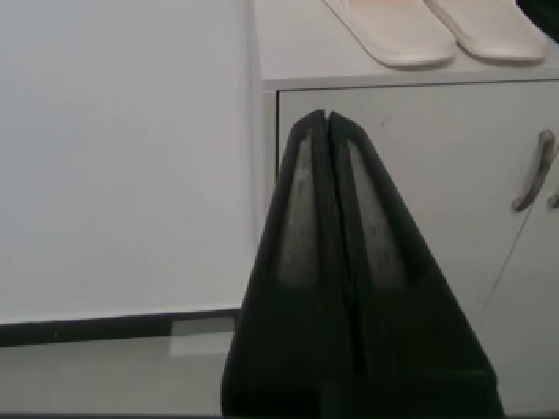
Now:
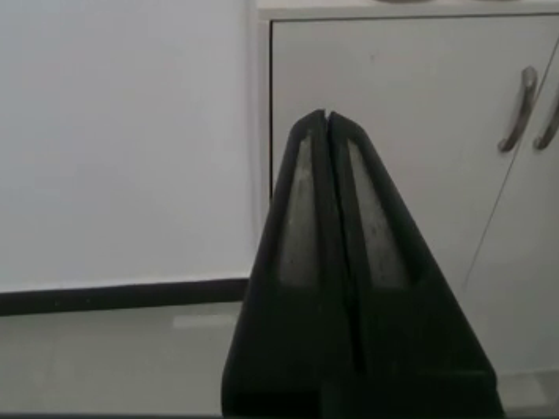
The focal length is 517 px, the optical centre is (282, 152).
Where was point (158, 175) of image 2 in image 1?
[157, 210]
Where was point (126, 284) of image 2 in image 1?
[125, 315]
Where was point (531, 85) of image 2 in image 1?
[548, 147]
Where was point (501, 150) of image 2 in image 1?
[515, 209]
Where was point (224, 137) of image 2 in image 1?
[225, 173]
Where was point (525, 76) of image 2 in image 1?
[541, 138]
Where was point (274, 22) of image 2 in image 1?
[281, 92]
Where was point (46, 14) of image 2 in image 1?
[41, 54]
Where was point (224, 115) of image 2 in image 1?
[225, 152]
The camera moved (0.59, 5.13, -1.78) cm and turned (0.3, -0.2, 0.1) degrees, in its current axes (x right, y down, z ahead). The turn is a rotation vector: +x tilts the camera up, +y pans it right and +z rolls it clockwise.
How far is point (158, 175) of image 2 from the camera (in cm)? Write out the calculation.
In image 1: (157, 210)
Lens distortion: small
Without the rotation = (157, 210) rotated by (-0.3, 0.2, -0.1) degrees = (159, 213)
Parallax in y = 213 - 175 = 38 px
Pixels from centre = 213 - 152 = 61 px
Depth = (focal length * move down - pixels from centre * move ahead) / parallax = (517 * 5.13 - 61 * (-1.78)) / 38 = (2652.21 - (-108.58)) / 38 = 2760.79 / 38 = 72.7 cm
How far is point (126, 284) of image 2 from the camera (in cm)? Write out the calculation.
In image 1: (125, 315)
Lens distortion: small
Without the rotation = (125, 315) rotated by (-0.3, 0.2, -0.1) degrees = (127, 318)
Parallax in y = 318 - 284 = 34 px
Pixels from centre = 318 - 152 = 166 px
Depth = (focal length * move down - pixels from centre * move ahead) / parallax = (517 * 5.13 - 166 * (-1.78)) / 34 = (2652.21 - (-295.48)) / 34 = 2947.69 / 34 = 86.7 cm
